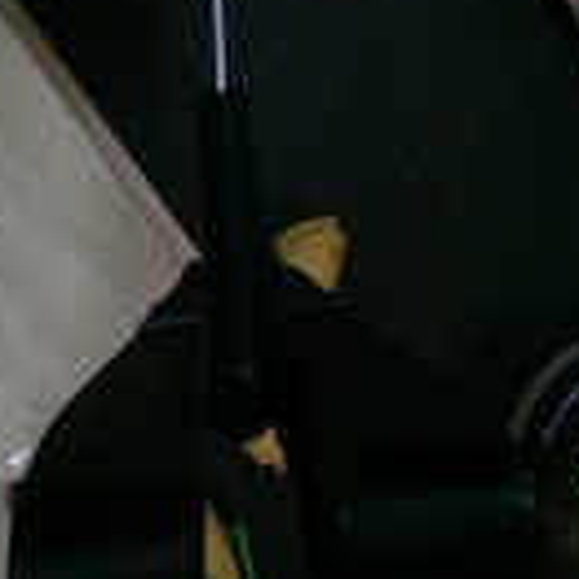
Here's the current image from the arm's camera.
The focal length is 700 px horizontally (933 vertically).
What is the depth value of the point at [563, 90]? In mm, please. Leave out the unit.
346
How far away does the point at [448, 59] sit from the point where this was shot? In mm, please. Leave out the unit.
336
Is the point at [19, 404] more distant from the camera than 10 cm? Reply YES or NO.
YES
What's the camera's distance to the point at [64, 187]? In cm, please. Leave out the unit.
20.9
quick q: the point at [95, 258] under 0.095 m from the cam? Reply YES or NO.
NO
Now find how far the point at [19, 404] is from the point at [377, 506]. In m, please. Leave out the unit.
0.168
